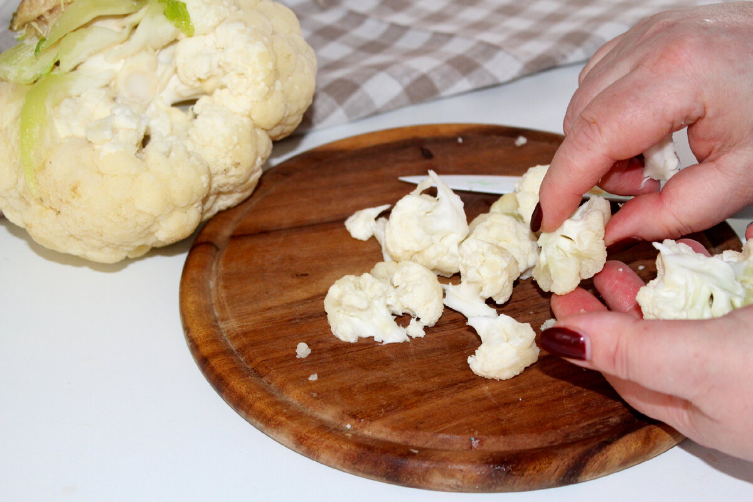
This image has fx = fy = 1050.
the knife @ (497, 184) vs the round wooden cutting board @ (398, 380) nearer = round wooden cutting board
